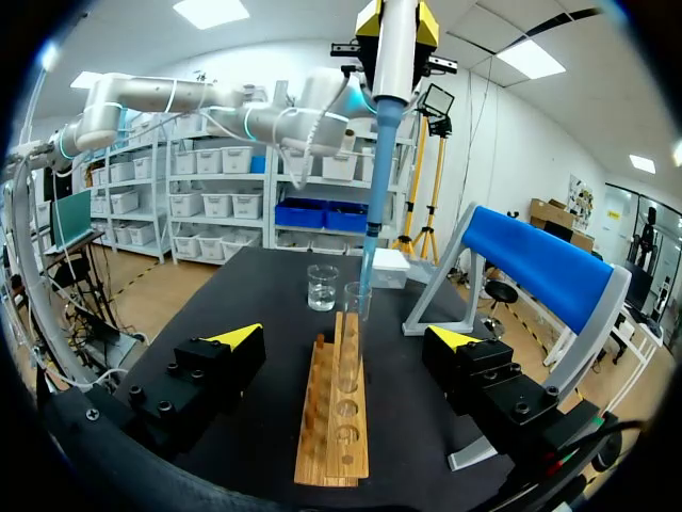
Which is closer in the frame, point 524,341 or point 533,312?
point 524,341

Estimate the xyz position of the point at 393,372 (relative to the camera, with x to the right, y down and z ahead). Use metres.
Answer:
(0.078, 0.200, 0.321)

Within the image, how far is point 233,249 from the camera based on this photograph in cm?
187.4

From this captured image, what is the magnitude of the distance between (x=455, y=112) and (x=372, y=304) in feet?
8.403

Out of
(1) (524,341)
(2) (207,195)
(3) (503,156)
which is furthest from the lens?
(3) (503,156)

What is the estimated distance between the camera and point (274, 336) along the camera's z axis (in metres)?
0.372

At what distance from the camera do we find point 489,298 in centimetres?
204.1

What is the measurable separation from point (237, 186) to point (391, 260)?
7.095 feet

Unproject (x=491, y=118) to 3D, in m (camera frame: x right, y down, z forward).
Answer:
(1.826, -1.628, 2.019)

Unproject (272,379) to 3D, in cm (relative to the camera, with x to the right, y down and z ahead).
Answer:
(-11.0, 19.4, 28.3)

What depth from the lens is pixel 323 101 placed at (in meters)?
0.337

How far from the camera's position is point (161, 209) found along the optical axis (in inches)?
79.20

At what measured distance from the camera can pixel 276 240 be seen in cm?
202.2

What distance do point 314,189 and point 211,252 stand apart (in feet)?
4.093

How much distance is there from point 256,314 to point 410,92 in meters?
0.448

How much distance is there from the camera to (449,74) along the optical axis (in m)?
1.834

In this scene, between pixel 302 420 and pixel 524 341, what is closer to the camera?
pixel 302 420

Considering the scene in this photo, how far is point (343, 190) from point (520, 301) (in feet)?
8.051

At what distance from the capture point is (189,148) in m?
1.945

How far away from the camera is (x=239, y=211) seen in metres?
1.902

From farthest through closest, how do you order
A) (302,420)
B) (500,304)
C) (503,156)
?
(503,156)
(500,304)
(302,420)

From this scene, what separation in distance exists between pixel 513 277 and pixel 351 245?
6.720 ft

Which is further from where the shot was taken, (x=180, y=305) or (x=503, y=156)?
(x=503, y=156)
